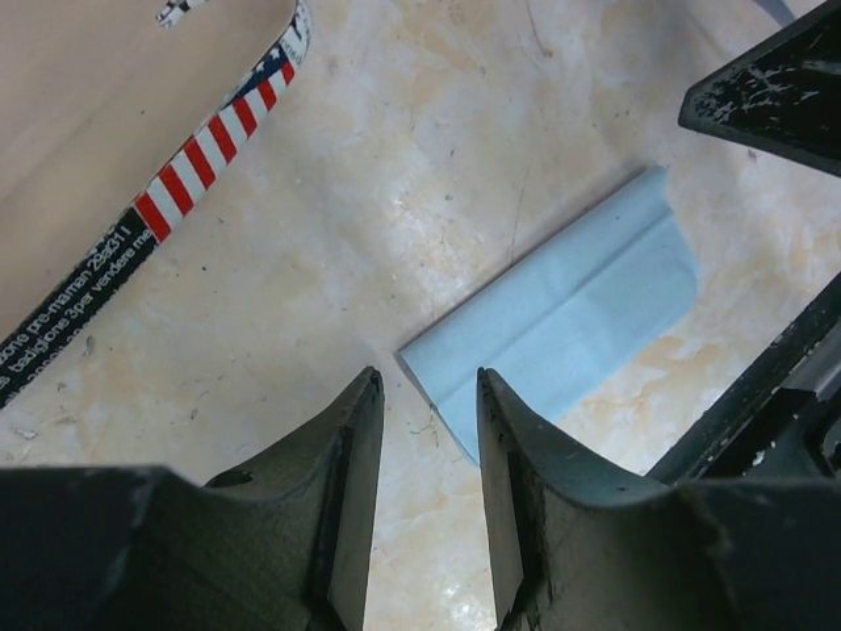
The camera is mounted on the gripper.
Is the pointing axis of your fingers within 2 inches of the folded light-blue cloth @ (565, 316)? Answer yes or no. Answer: No
